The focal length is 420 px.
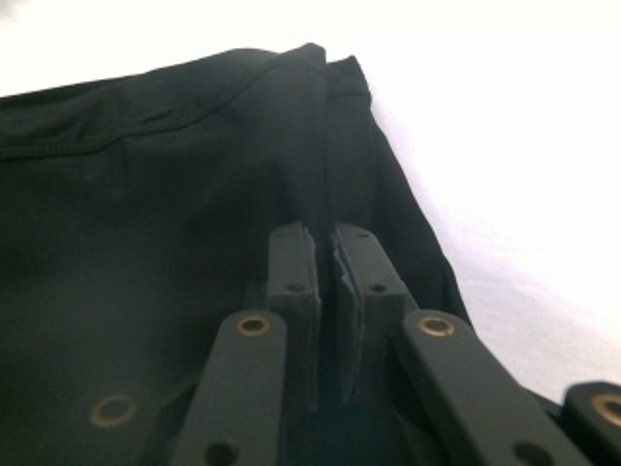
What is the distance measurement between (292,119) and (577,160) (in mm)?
107

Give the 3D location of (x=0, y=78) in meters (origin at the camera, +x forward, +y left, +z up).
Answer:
(0.219, 0.170, 0.085)

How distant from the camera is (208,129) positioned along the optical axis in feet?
0.545

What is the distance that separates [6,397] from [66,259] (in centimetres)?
4.9

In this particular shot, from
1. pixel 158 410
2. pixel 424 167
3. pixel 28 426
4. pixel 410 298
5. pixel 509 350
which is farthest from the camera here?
pixel 424 167

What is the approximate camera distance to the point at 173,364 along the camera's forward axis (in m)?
0.111

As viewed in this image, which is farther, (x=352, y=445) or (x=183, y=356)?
(x=183, y=356)

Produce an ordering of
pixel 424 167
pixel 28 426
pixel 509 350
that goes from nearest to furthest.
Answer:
pixel 28 426 → pixel 509 350 → pixel 424 167

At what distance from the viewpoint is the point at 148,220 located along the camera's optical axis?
0.492 feet

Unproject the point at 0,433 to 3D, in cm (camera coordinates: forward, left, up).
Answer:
(10.2, 7.9, -5.1)

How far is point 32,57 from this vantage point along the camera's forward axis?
0.740ft

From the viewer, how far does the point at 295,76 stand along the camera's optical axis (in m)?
0.165

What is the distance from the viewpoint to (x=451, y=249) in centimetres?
14.3

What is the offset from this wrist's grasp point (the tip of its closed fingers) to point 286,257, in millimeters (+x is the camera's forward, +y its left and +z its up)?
(-21, 6, 1)

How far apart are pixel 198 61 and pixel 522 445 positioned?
0.178m

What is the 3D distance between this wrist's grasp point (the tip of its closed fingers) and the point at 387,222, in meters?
0.036

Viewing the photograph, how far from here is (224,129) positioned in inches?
6.48

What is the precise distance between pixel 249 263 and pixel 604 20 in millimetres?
198

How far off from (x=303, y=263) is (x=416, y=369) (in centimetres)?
3.3

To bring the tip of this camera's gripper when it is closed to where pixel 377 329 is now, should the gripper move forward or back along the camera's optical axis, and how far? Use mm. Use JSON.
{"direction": "back", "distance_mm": 34}

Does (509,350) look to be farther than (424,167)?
No

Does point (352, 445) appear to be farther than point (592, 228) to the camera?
No

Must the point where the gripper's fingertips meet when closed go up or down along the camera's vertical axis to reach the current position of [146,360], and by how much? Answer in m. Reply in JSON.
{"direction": "down", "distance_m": 0.029}

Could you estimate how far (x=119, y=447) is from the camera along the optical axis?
50mm

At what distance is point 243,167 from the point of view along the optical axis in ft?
0.493

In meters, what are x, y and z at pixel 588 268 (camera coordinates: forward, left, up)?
(0.141, -0.089, -0.011)

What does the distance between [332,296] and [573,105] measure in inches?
5.43
